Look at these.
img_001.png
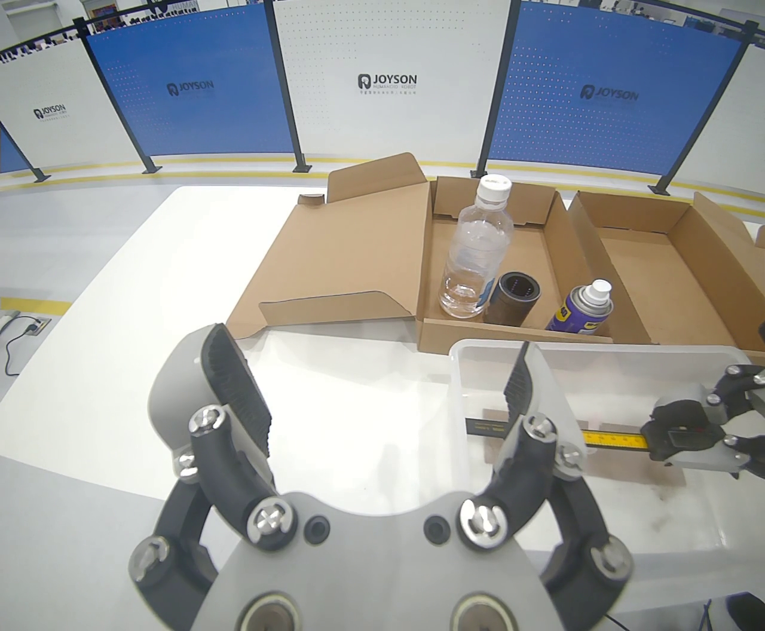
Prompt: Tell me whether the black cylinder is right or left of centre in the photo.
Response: right

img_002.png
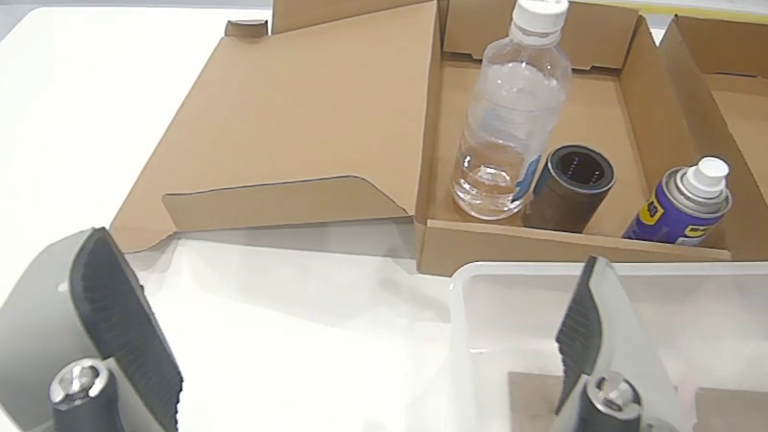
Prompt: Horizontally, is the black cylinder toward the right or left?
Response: right

